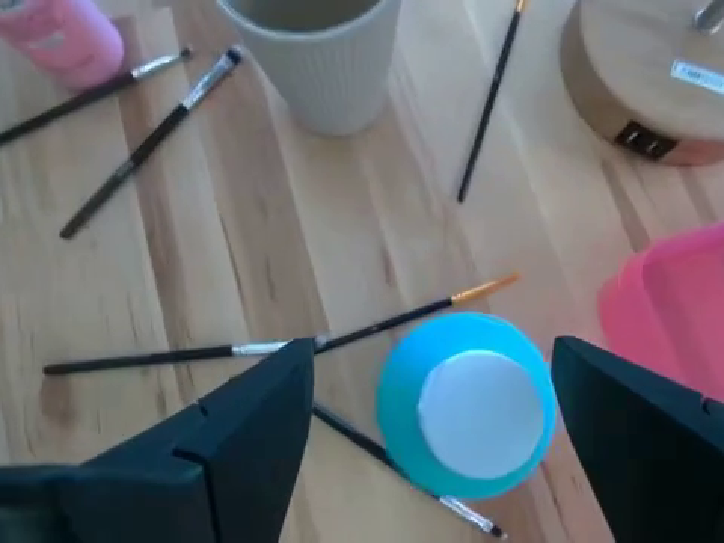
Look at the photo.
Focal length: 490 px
Query: Pushing it away from the image centre, which direction does the thin paintbrush near (147,70) go: right or left?
Result: left
Query: An arrow drawn on the photo from the white cap near (481,408) to the thin paintbrush near (147,70) points which way horizontally, left or right?
Result: left
Query: If we want the pink bottle near (59,30) and the white cap near (481,408) less likely to touch, which way should the white cap near (481,408) be nudged sideways in the picture, right or left?
Result: right
Query: Which direction, left or right, would you tug the pink bottle near (59,30) to get it farther from the middle of the image?
Result: left
Query: With fake shallow focus locked on the nearest part of the scene, which of the white cap near (481,408) or the pink bottle near (59,30) would look softer?
Result: the pink bottle
